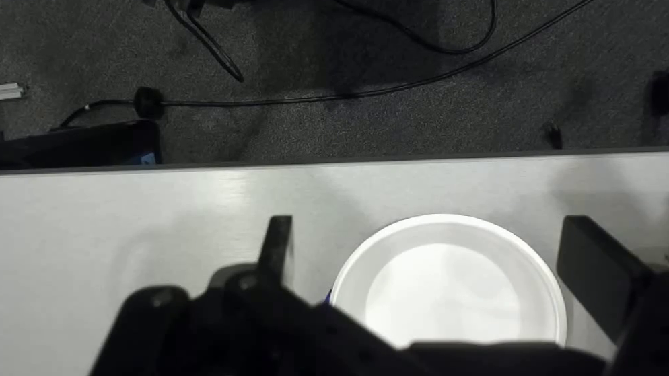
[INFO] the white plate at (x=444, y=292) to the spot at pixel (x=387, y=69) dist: 77 centimeters
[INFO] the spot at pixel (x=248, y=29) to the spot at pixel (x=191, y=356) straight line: 117 centimeters
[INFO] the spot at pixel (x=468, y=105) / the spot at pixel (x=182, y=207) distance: 83 centimeters
